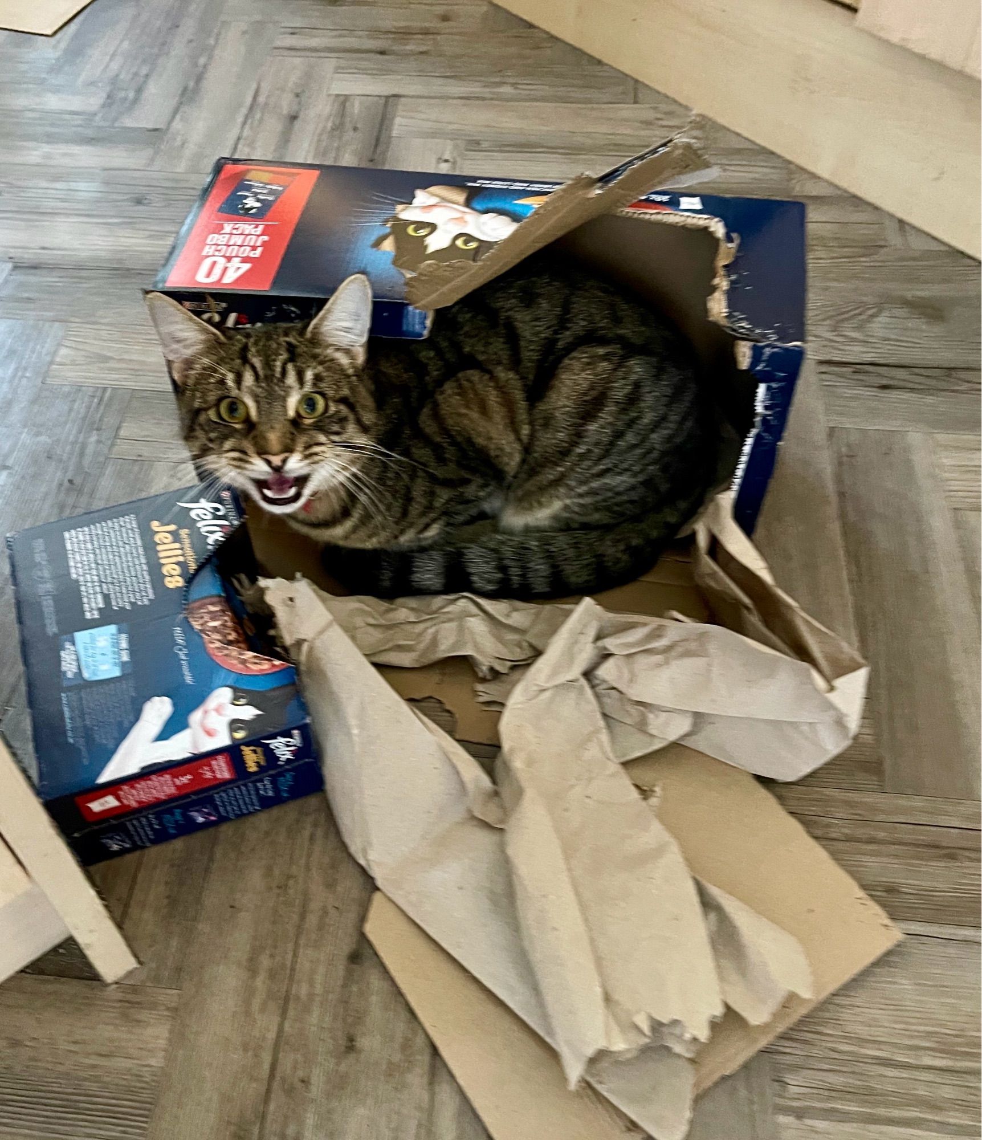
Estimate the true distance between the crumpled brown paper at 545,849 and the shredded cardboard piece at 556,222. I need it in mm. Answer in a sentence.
Going straight from the crumpled brown paper at 545,849 to the shredded cardboard piece at 556,222 covers 355mm.
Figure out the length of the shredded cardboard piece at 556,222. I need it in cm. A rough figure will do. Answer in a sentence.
At its longest, the shredded cardboard piece at 556,222 measures roughly 18cm.
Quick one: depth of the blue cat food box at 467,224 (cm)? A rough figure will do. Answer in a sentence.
The range from the camera to the blue cat food box at 467,224 is 80cm.
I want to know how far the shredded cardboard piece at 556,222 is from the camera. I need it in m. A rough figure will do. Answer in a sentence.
The camera is separated from the shredded cardboard piece at 556,222 by 0.73m.
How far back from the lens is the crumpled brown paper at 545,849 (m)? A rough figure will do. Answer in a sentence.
Looking through the camera, the crumpled brown paper at 545,849 is about 0.71m away.
